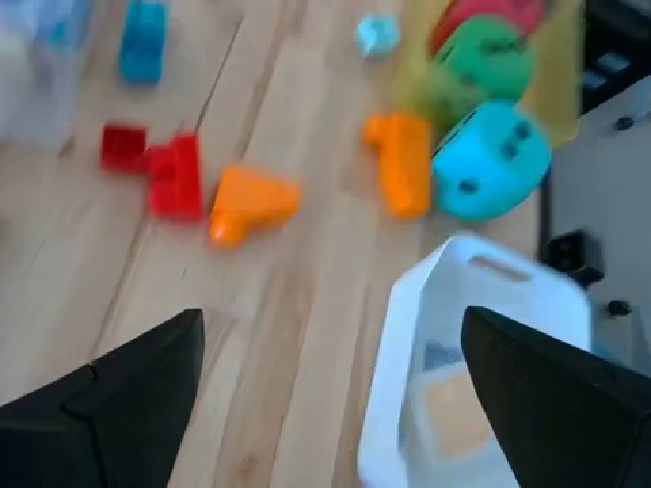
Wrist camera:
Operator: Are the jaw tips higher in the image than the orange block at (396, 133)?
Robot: no
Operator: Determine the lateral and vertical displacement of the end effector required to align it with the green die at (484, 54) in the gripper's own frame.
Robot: right: 6.4 inches, then up: 3.4 inches
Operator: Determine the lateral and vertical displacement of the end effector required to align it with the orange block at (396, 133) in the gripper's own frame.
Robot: right: 3.2 inches, then up: 0.7 inches
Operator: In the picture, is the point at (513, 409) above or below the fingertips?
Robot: below
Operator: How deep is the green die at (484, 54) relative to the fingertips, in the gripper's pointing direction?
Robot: 13.5 inches
